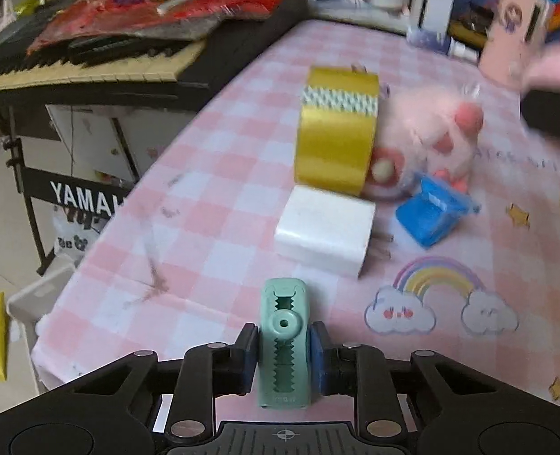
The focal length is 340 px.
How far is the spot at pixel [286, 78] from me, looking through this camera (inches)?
Depth: 13.7 in.
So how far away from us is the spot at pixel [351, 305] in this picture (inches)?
7.2 in or so.
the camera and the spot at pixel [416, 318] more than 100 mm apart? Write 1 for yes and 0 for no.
1
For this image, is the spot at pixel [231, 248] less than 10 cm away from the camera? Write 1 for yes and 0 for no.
0
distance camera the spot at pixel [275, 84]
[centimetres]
It's roughly 33.7 cm from the lens.
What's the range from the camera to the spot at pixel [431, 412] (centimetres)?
That's 6.6 cm.
